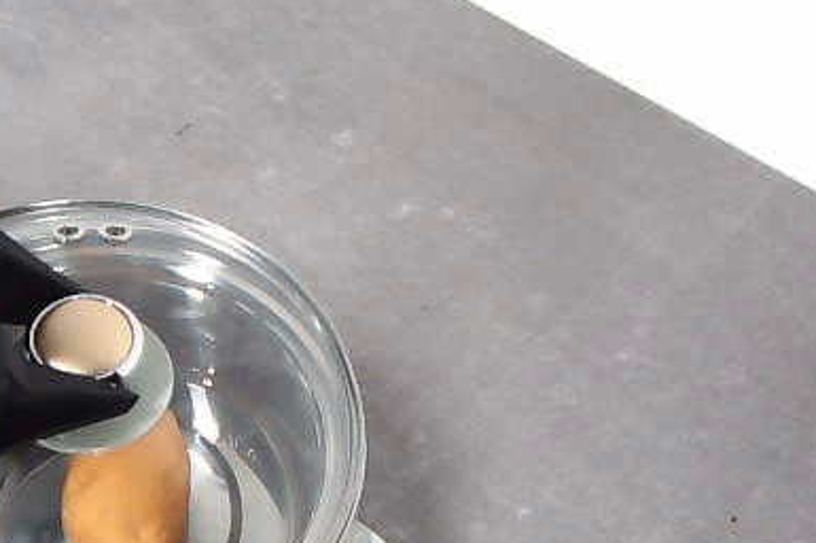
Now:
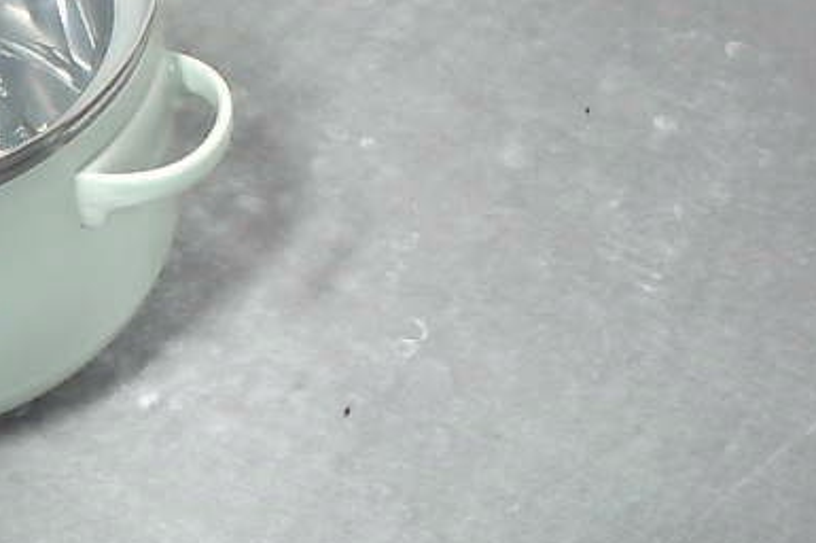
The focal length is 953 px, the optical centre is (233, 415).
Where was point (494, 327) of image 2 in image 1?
out of view
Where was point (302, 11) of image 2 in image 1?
[488, 357]
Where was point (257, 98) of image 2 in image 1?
[434, 446]
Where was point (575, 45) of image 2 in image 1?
[736, 443]
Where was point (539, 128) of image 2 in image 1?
[685, 530]
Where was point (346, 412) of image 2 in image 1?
out of view
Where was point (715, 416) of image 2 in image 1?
out of view
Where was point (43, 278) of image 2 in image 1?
out of view
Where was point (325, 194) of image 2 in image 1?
out of view
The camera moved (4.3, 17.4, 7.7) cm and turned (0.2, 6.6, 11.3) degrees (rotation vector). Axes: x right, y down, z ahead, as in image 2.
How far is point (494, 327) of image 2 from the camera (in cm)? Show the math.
In image 1: out of view, so can't triangulate
Depth ≈ 43.8 cm
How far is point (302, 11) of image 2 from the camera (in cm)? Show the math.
In image 1: (488, 357)
Lens distortion: small
Corrected for the turn = (488, 357) rotated by (-0.2, -6.6, -11.3) degrees = (359, 325)
Parallax in y = 325 - 11 = 314 px
Pixels from centre = 325 - 415 = -90 px
Depth = (focal length * move down - pixels from centre * move ahead) / parallax = (953 * 17.4 - (-90) * 7.7) / 314 = (16582.2 - (-693)) / 314 = 17275.2 / 314 = 55.0 cm
